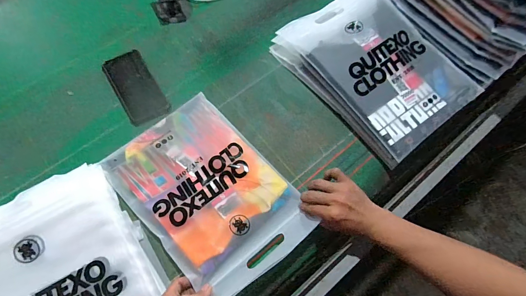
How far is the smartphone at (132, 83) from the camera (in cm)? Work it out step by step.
Edges: (118, 55), (154, 119)
Actual size parallel to the image plane ≈ 15.0 cm
Apparent size = √((154 - 118)² + (119 - 55)²) = 73 px
Focal length ≈ 300 px
Depth = focal length × actual size / apparent size = 300 × 15.0 / 73 = 61.6 cm
